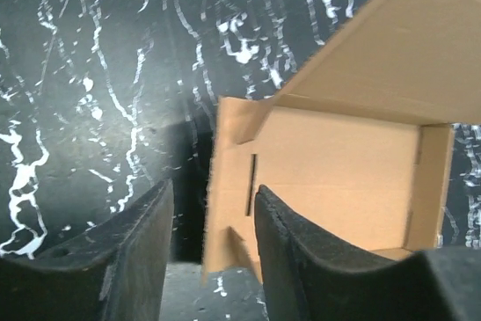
end effector tip to the plain brown corrugated-cardboard paper box at (350, 144) distance (cm): 20.1
